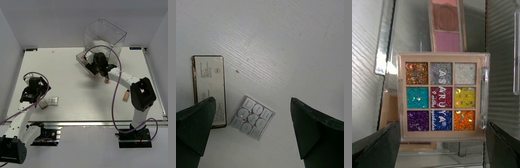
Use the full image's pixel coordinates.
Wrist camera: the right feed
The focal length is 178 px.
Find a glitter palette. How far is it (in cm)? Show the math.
Pixel: (441, 97)
Opposite edges: (398, 97), (487, 97)
Apparent size = 487 - 398 = 89 px
Actual size ≈ 7.3 cm
Distance = focal length · actual size / apparent size = 178 · 7.3 / 89 = 14.6 cm
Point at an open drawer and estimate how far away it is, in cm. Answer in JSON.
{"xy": [500, 49], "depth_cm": 17.2}
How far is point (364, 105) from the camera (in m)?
0.235
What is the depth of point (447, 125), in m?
0.149
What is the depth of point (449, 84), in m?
0.143
